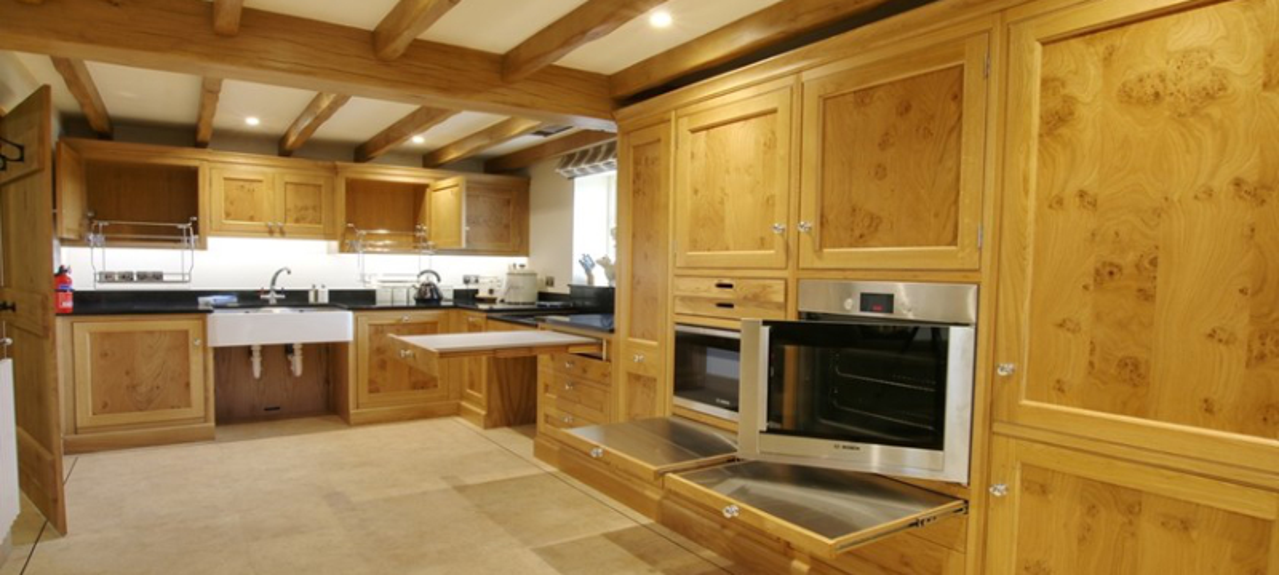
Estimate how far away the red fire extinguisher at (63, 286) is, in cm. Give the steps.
Endpoints: (63, 265), (63, 314)
Actual span ≈ 28.8 cm
Apparent span = 314 - 265 = 49 px
Focal length ≈ 680 px
Depth = focal length × actual span / apparent span = 680 × 28.8 / 49 = 399.7 cm
